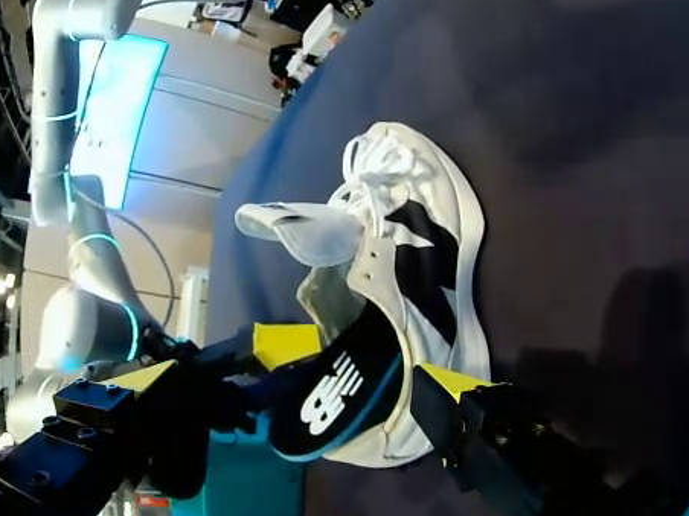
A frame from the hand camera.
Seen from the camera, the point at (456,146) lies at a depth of 10.7 inches.
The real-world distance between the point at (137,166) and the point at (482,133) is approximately 91.9 inches.
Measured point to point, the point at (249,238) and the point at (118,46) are 63.9 inches apart.
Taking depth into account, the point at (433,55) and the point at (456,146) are 5.0 inches apart.
